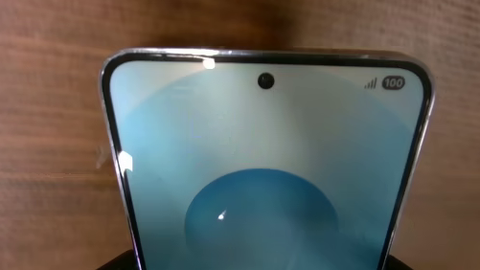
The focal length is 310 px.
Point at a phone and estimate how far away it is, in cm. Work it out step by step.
Location: (267, 138)
Edges: (120, 188), (406, 188)
Apparent size = 406 - 120 = 286 px
Real size ~ 7.0 cm
Distance from the camera = focal length * real size / apparent size = 310 * 7.0 / 286 = 7.6 cm
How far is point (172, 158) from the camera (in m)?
0.071
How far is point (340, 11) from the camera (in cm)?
8.4
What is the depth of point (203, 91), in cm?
6.5
